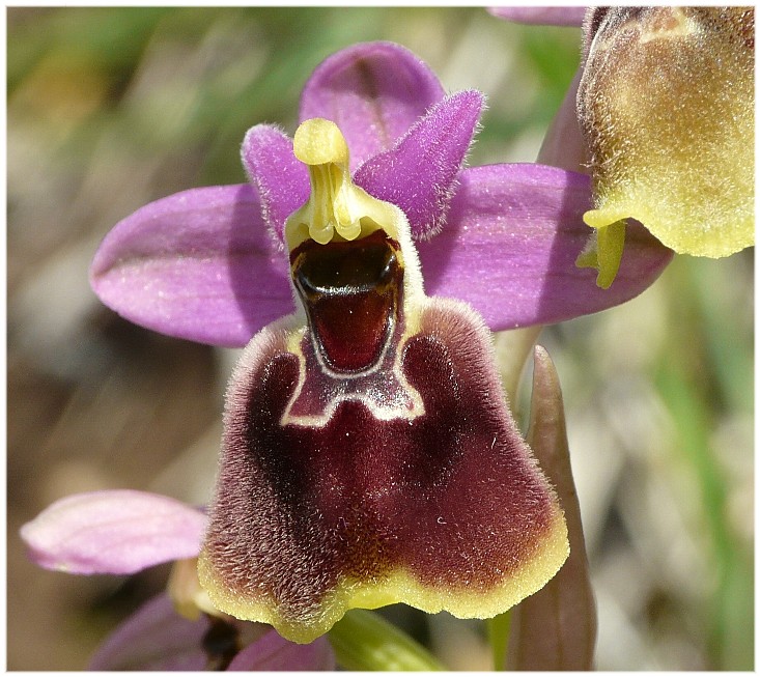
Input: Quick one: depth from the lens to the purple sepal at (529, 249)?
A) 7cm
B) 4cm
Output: A)
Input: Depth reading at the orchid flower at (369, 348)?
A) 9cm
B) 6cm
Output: B)
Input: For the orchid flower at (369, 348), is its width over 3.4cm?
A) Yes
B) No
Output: B)
